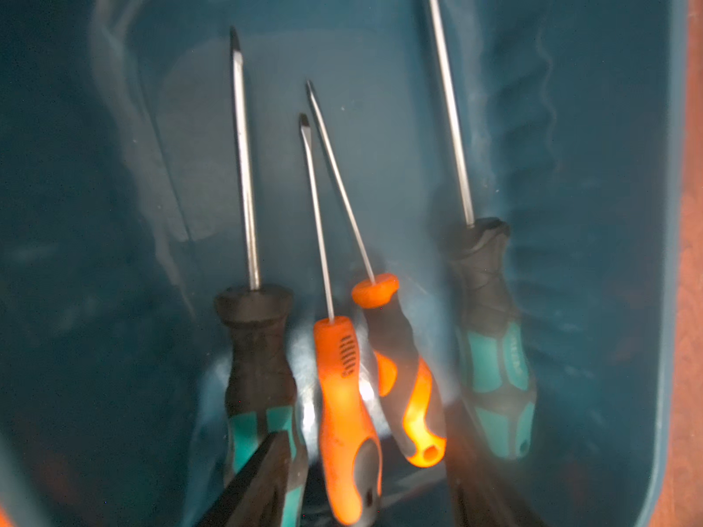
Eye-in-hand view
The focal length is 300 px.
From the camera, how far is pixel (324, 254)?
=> 0.121 meters
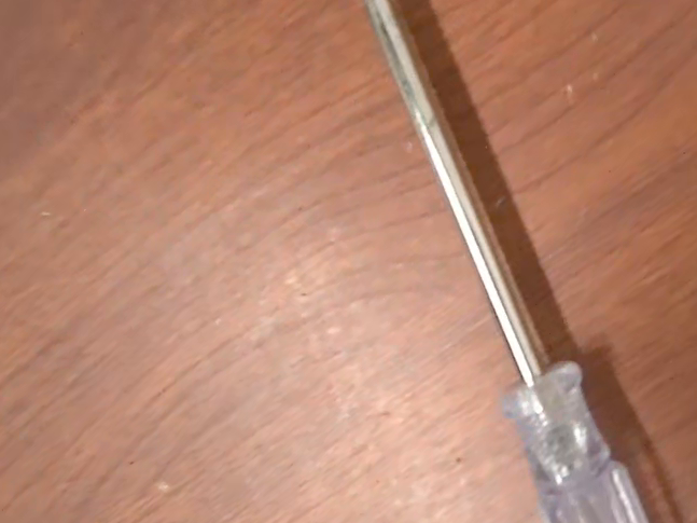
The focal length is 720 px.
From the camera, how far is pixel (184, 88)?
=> 0.149 meters
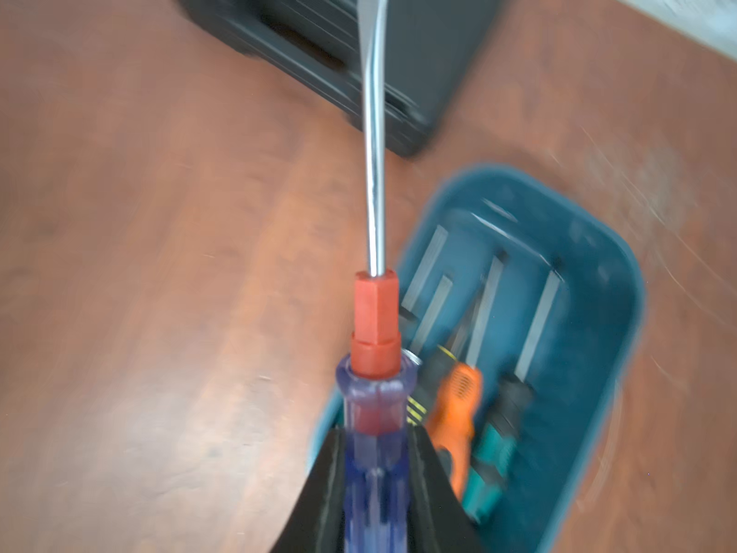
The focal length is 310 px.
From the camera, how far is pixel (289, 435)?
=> 0.249 meters
